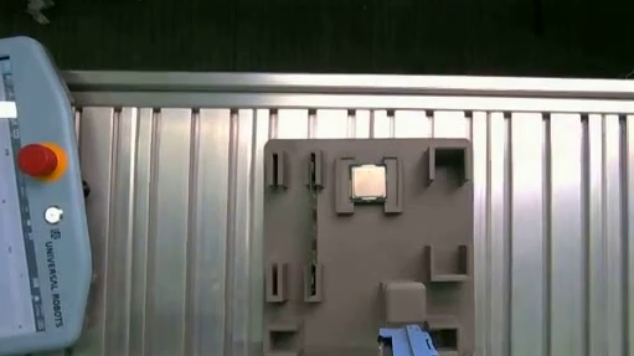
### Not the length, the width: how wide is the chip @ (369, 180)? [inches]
1.3 in

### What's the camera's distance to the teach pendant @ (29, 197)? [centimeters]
45.1 cm

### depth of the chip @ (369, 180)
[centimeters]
47.2 cm

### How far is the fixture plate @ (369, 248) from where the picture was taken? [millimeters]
481 mm

